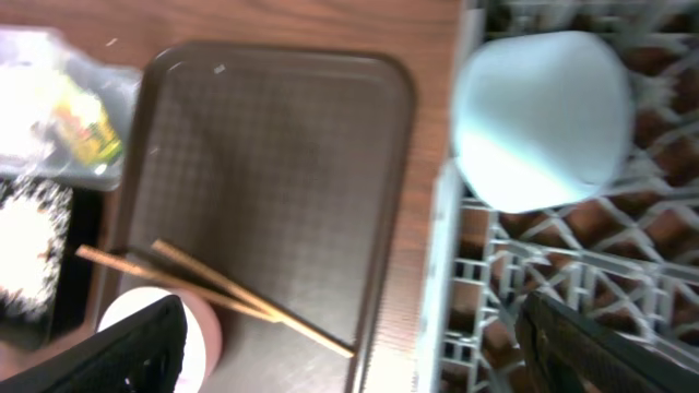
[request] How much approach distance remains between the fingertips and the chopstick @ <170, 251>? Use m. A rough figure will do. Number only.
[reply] 0.25
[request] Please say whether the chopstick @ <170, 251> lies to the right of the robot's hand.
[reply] No.
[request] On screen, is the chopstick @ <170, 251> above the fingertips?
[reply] Yes.
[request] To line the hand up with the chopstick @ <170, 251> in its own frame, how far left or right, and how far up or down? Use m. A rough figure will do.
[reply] left 0.19 / down 0.14
